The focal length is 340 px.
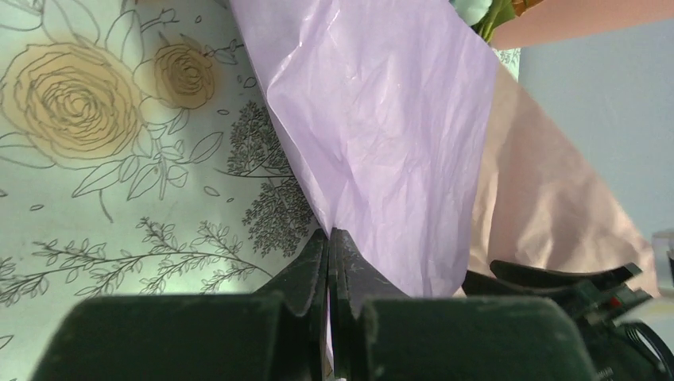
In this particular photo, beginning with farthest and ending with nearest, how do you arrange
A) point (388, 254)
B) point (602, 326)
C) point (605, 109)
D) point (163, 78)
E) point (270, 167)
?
point (605, 109) > point (602, 326) > point (388, 254) > point (270, 167) > point (163, 78)

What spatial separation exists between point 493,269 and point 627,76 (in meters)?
0.50

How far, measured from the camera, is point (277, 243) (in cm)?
19.5

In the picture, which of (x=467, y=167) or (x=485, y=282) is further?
(x=485, y=282)

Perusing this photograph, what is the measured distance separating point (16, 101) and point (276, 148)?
105 millimetres

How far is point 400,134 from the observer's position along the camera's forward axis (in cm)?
20.8

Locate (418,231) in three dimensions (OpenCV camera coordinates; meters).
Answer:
(0.055, 0.026, 0.238)

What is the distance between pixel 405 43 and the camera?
0.643ft

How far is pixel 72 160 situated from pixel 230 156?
6.3cm

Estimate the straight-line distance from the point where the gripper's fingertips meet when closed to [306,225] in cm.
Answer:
6.7

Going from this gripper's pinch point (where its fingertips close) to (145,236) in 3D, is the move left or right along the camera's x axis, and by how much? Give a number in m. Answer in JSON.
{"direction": "left", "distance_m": 0.075}

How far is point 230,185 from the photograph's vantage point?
0.544ft

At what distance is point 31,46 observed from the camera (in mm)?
104

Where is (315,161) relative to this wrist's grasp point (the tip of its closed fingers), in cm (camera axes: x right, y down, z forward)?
(-0.8, -3.3, 0.1)

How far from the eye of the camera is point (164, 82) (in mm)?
136

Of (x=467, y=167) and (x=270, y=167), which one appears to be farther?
(x=467, y=167)

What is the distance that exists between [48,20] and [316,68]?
0.312ft

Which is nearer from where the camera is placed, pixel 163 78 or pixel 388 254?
pixel 163 78

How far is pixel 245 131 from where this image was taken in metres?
0.17

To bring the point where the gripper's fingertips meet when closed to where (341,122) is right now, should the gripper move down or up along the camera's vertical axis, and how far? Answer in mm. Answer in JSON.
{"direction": "up", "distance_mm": 55}

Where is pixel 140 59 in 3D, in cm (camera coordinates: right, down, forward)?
(-7.5, -5.1, 12.7)

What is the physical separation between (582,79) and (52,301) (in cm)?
78.8

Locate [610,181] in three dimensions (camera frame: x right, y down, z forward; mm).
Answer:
(500, -24, 623)

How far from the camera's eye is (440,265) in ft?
0.89

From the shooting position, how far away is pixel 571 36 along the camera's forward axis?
16.63 inches

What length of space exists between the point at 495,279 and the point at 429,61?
0.20 meters

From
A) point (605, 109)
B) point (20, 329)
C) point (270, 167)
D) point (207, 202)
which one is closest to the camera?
point (20, 329)
